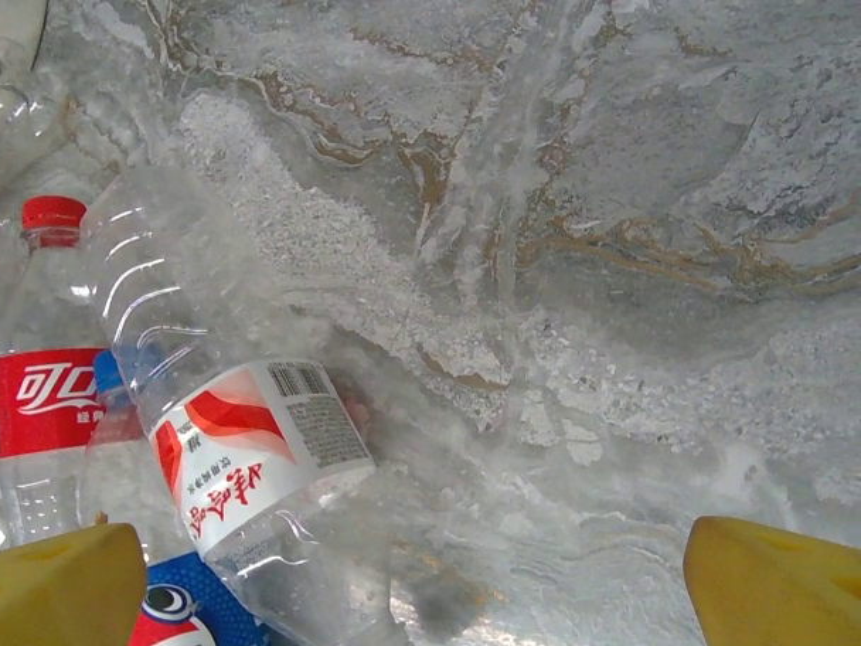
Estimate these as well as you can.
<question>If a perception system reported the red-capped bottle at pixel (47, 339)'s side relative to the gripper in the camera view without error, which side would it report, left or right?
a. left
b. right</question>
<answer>a</answer>
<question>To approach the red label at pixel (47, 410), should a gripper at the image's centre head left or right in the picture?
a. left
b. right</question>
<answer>a</answer>
